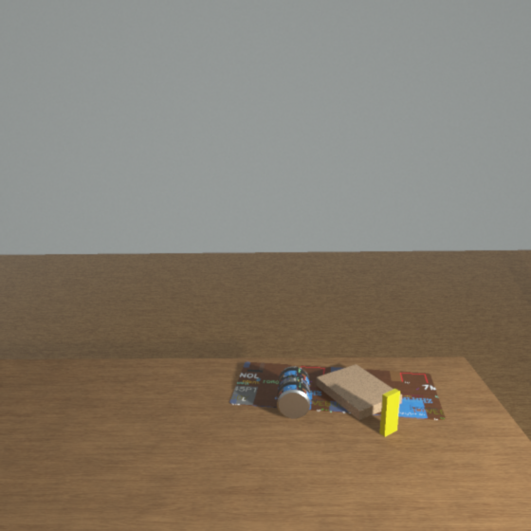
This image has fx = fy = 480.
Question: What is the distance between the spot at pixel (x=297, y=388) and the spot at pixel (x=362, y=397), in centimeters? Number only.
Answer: 17

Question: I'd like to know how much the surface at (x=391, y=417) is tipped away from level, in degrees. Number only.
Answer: 90

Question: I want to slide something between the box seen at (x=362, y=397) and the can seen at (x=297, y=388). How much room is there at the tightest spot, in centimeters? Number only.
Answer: 4

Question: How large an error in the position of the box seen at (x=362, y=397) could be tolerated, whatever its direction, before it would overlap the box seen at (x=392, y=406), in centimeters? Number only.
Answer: 5

